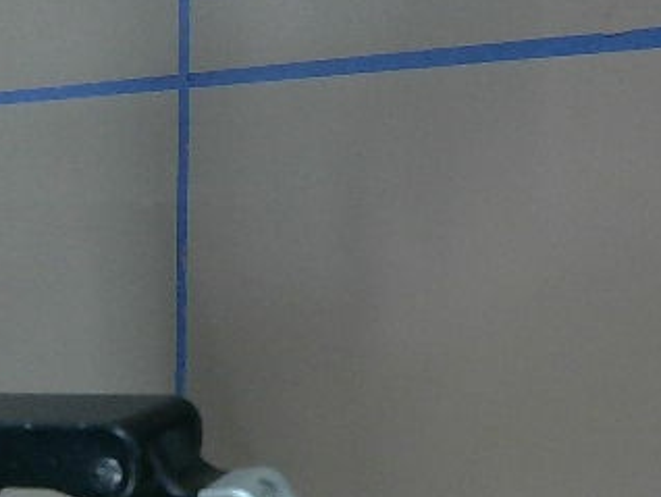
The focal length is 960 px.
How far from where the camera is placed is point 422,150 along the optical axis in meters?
0.543

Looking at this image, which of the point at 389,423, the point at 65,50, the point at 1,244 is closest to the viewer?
the point at 389,423

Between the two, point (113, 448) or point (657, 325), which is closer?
point (113, 448)

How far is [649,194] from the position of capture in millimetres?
462

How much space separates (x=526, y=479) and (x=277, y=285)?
0.202 meters

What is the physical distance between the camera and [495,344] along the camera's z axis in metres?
0.517

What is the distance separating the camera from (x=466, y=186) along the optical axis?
1.725 feet

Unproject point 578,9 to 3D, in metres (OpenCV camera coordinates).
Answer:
(0.126, -0.122, 0.483)

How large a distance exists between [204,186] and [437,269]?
7.46 inches

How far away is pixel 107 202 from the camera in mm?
712

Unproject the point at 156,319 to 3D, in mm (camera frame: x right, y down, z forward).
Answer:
(-121, 50, 684)

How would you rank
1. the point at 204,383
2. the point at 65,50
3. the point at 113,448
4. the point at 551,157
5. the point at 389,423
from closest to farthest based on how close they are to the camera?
the point at 113,448 < the point at 551,157 < the point at 389,423 < the point at 204,383 < the point at 65,50

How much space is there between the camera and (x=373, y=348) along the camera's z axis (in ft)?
1.864

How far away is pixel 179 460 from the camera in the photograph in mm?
172

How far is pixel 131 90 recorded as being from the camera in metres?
0.693

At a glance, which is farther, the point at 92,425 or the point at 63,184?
the point at 63,184

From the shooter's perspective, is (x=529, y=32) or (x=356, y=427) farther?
(x=356, y=427)

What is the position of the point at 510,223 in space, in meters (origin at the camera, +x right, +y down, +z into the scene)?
(0.097, -0.013, 0.510)

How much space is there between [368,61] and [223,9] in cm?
12.4

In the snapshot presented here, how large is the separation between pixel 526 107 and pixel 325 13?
150 mm

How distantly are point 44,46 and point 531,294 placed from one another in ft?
1.455

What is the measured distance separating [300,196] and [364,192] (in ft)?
0.163

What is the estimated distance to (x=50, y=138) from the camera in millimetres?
751
